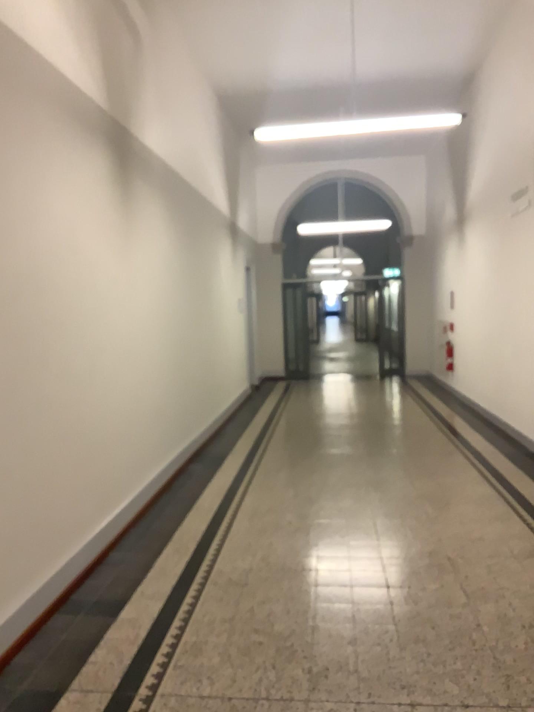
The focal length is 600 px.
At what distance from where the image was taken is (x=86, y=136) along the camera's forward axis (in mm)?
3844

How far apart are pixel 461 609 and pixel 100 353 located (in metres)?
2.62

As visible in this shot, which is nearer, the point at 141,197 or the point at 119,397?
the point at 119,397

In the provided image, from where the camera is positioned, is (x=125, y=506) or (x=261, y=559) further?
(x=125, y=506)

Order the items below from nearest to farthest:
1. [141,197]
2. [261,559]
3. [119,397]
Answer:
[261,559] → [119,397] → [141,197]

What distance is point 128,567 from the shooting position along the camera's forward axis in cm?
360

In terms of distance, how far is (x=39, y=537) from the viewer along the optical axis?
304 cm

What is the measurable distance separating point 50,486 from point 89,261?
4.72 feet

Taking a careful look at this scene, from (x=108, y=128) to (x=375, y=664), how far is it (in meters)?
3.74

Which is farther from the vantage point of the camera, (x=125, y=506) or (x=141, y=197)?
(x=141, y=197)

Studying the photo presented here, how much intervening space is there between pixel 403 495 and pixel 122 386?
7.75 ft

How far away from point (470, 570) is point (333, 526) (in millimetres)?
1025

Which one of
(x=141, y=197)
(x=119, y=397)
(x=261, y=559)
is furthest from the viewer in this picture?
(x=141, y=197)

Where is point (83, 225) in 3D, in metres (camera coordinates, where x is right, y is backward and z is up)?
(-1.15, -3.75, 0.77)

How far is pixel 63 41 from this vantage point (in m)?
3.58

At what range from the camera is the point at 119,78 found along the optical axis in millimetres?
4492

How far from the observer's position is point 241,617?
2996mm

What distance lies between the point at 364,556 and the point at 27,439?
2086 millimetres

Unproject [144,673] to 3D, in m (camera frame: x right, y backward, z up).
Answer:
(-0.52, -2.56, -1.39)

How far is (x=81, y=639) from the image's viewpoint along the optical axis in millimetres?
2822

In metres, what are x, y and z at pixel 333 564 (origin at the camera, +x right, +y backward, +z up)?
(0.41, -3.56, -1.29)

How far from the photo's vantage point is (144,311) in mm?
4934

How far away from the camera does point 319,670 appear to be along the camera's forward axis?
2.55m
